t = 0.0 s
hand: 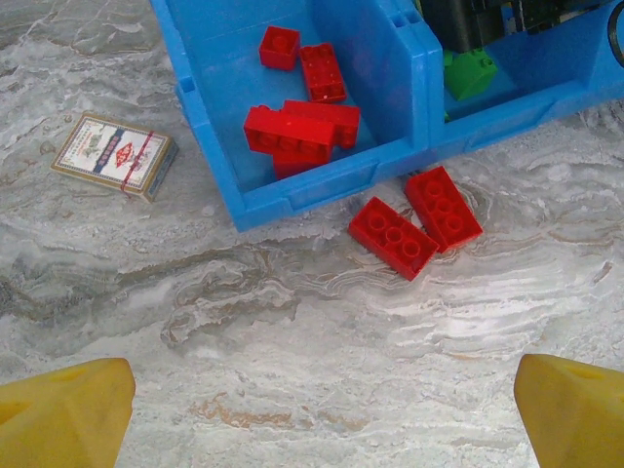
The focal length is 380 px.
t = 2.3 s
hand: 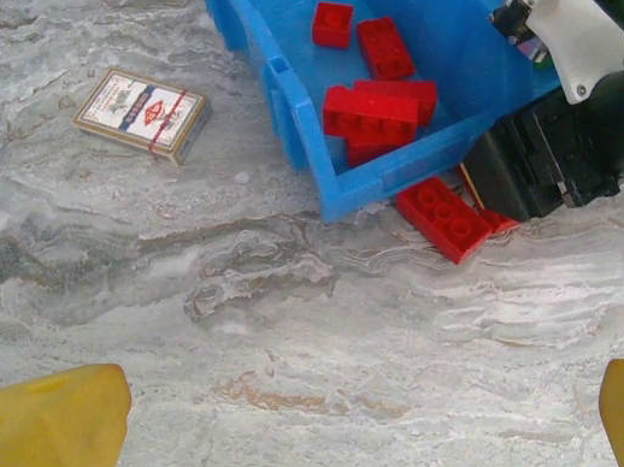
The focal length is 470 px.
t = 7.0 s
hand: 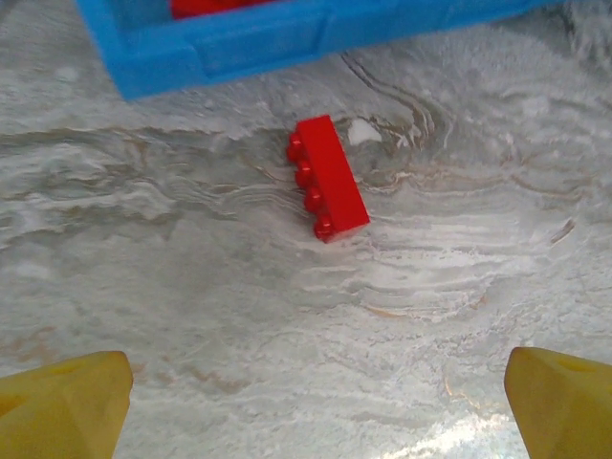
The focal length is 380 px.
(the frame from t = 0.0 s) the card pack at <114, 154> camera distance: 32 centimeters
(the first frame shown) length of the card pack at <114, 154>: 9 centimeters
